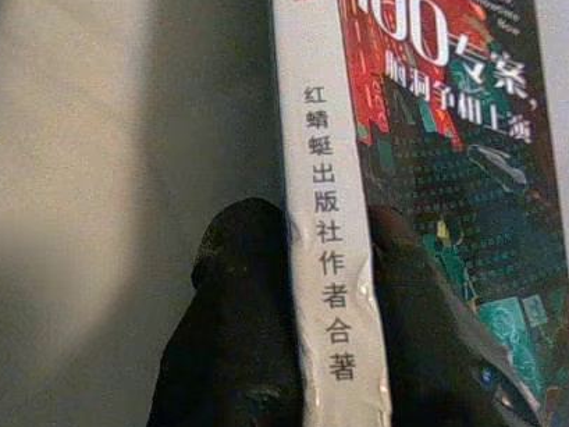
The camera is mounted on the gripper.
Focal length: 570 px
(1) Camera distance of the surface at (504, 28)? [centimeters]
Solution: Roughly 17.5 centimeters
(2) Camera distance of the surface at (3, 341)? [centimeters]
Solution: Roughly 8.7 centimeters
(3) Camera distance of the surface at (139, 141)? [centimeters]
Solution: Roughly 10.8 centimeters
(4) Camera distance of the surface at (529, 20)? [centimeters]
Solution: Roughly 18.8 centimeters
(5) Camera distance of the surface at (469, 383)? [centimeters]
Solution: Roughly 6.0 centimeters
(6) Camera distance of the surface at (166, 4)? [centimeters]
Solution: Roughly 11.9 centimeters
